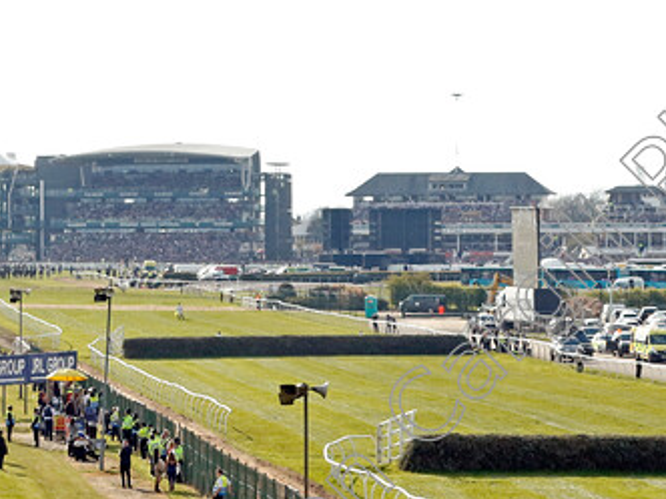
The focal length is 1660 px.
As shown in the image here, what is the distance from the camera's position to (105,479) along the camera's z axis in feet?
139

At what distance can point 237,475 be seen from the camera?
115 feet

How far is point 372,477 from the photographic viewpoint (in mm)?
35813

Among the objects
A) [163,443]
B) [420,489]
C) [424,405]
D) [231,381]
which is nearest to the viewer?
[420,489]

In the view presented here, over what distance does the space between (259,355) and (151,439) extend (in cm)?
3395

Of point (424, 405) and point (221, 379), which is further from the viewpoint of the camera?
point (221, 379)

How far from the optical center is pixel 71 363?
54.8 metres

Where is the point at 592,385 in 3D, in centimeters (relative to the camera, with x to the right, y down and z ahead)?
(978, 514, 6208)

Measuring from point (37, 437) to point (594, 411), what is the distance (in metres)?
17.3

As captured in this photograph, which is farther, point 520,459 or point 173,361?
point 173,361

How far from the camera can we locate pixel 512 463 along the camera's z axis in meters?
38.7

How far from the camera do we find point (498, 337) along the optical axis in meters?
76.8

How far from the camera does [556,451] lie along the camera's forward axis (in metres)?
38.8

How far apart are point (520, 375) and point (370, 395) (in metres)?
9.46

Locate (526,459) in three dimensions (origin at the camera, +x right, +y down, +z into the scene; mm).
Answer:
(4532, 4930, 38715)

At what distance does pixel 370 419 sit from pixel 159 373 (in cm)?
1767

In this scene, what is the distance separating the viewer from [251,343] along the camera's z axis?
77714 mm

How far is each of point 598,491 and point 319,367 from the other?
119 feet

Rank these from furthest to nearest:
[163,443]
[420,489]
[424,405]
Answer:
1. [424,405]
2. [163,443]
3. [420,489]

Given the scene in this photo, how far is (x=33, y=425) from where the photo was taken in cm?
5104

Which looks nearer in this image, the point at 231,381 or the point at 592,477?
the point at 592,477

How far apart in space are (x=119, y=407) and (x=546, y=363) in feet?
88.1

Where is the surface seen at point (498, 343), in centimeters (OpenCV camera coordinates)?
(754, 430, 7529)
